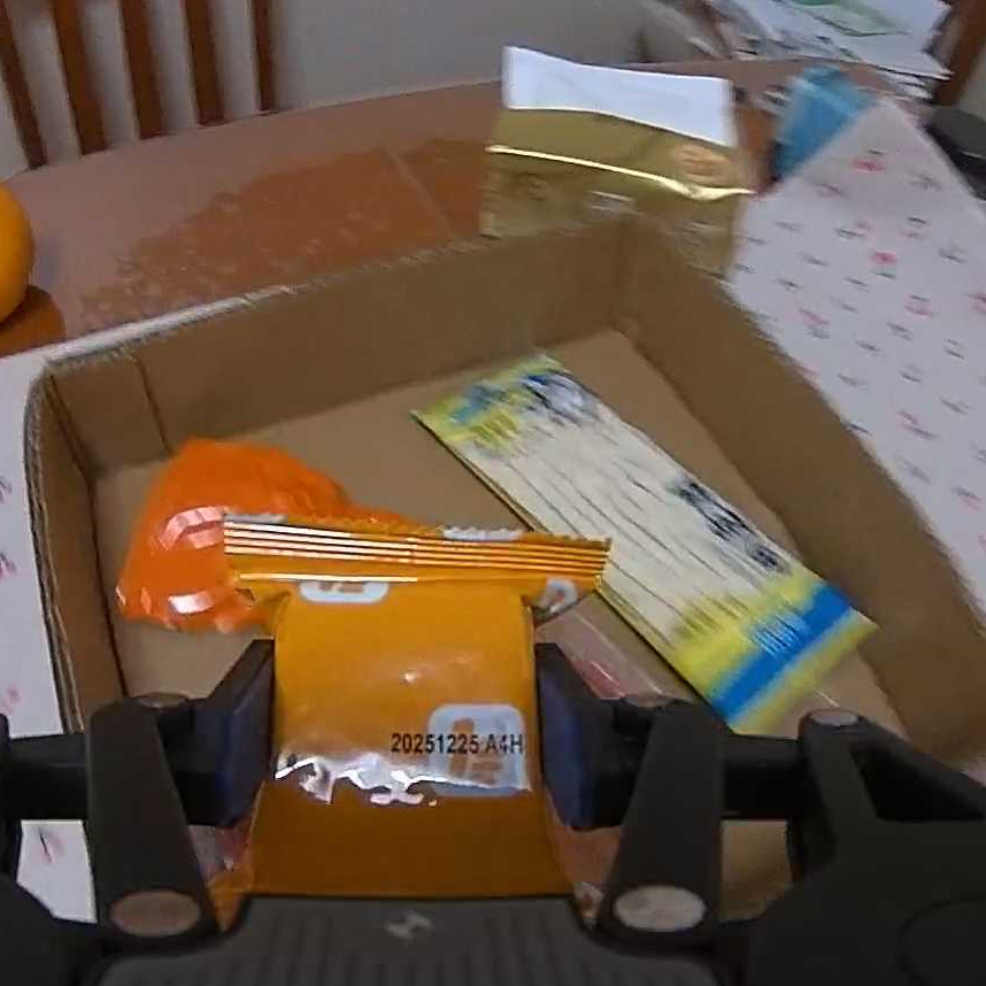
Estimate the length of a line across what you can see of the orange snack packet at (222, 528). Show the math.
True size ≈ 8.3 cm
Edges: (122, 614), (302, 462)
Apparent size = sqrt((302 - 122)^2 + (614 - 462)^2) = 236 px
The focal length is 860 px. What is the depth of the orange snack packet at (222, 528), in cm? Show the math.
Distance = focal length * true size / apparent size = 860 * 8.3 / 236 = 30.2 cm
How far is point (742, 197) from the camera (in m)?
0.384
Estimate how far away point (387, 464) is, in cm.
33.5
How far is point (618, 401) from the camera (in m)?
0.354
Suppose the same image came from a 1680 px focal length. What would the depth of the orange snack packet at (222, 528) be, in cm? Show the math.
Distance = focal length * true size / apparent size = 1680 * 8.3 / 236 = 59.1 cm
